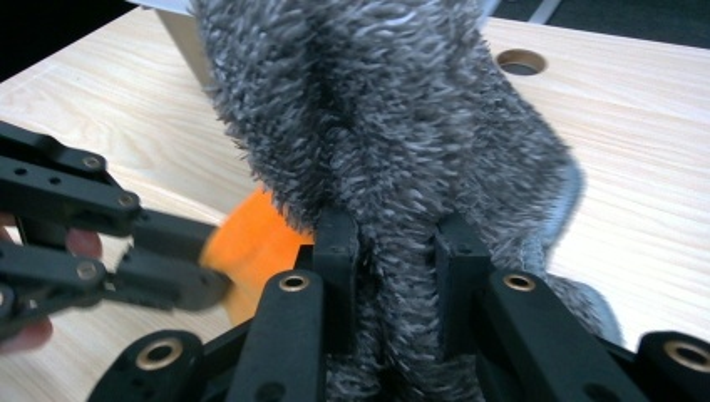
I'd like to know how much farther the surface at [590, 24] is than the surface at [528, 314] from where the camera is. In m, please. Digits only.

1.516

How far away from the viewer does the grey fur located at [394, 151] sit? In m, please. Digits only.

0.079

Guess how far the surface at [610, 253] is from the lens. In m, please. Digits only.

0.236

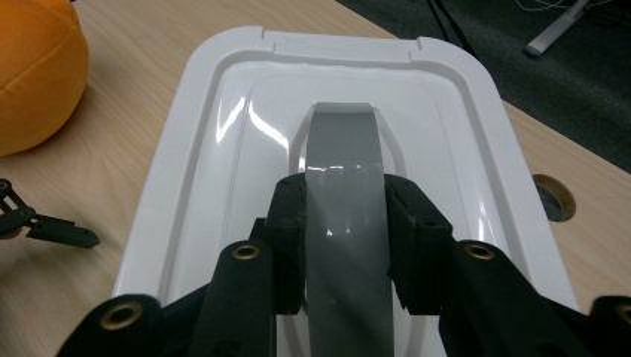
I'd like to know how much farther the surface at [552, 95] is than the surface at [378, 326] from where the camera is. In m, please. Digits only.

1.201

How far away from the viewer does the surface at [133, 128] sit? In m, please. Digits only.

0.307

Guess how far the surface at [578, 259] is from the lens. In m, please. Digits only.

0.272

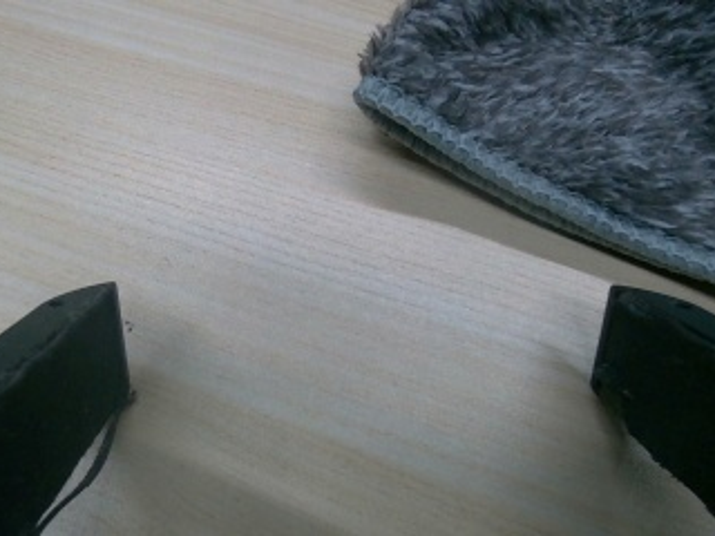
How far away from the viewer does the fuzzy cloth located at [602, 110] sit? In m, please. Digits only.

0.111

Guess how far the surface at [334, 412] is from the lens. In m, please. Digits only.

0.094

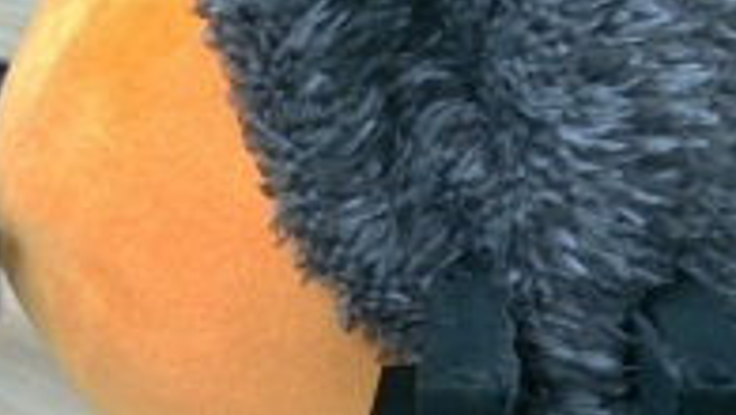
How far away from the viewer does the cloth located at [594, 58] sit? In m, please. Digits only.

0.083

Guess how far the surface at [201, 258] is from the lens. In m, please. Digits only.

0.108

